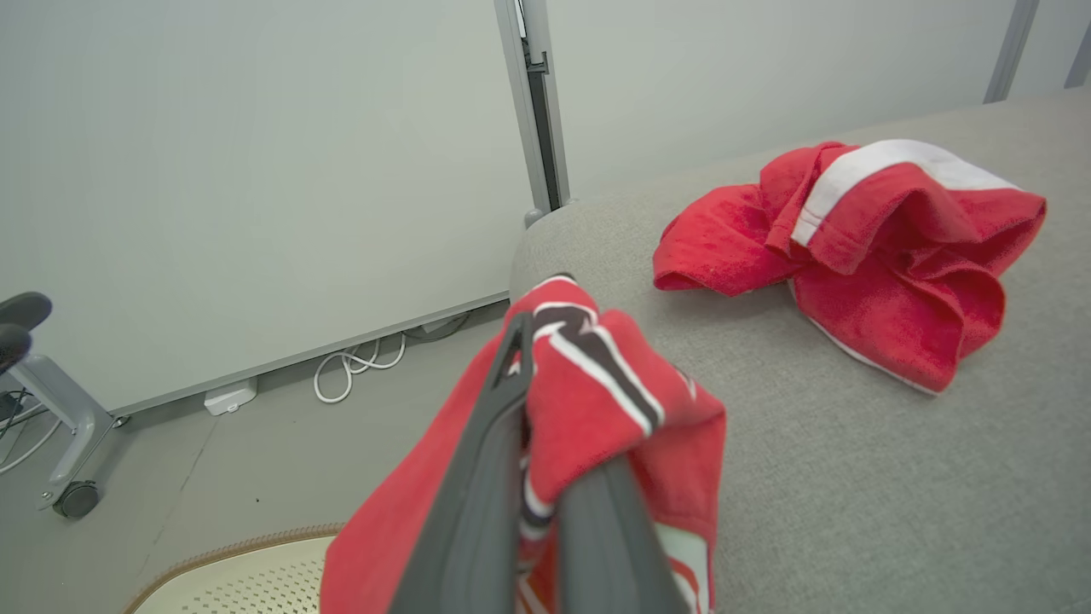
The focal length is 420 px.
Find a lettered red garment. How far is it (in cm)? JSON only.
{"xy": [941, 231], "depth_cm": 19.8}
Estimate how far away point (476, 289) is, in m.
0.88
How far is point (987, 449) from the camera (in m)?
0.19
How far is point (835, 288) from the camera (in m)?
0.24
